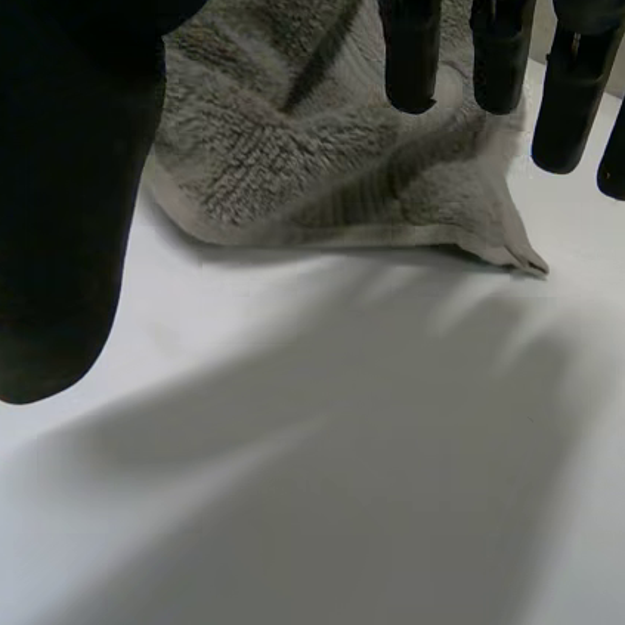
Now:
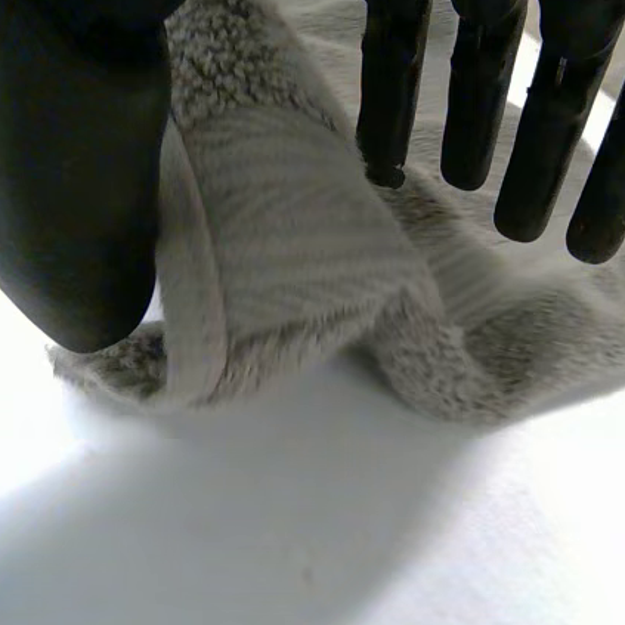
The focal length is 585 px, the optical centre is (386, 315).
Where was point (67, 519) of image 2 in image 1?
[236, 507]
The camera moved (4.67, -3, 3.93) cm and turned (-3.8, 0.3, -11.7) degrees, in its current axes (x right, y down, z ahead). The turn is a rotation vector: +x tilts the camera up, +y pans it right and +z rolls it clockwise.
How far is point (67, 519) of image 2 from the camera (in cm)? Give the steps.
Match in image 1: (236, 507)
Lens distortion: small
Corrected for the turn = (236, 507) rotated by (3.8, -0.3, 11.7) degrees = (204, 432)
Disparity in x = 204 - 67 = 137 px
Pixels from centre = 204 - 386 = -182 px
Depth = (focal length * move right - pixels from centre * move ahead) / disparity = (585 * 4.67 - (-182) * 3.93) / 137 = (2731.95 - (-715.26)) / 137 = 3447.21 / 137 = 25.2 cm
